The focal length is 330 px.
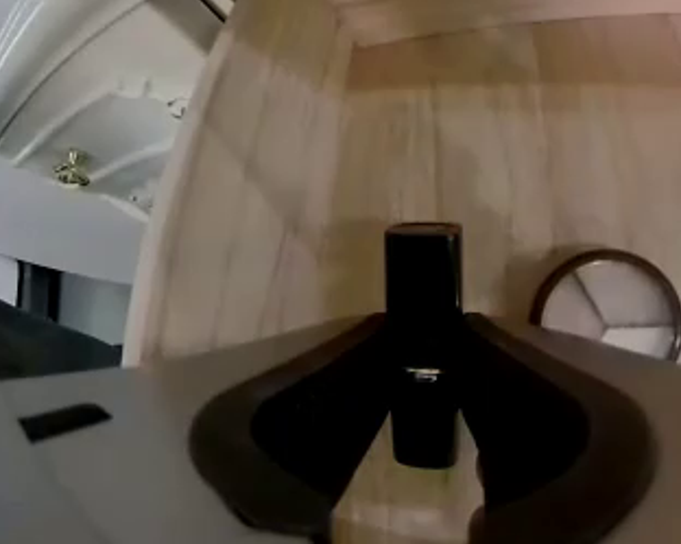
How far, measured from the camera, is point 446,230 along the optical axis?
9.6cm

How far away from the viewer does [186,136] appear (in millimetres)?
118

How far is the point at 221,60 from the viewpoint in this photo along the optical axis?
0.388ft

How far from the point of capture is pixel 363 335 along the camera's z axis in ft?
0.345

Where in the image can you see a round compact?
[607,306]

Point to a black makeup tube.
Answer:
(424, 311)

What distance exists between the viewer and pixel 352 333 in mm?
107

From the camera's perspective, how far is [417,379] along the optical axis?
0.363 ft
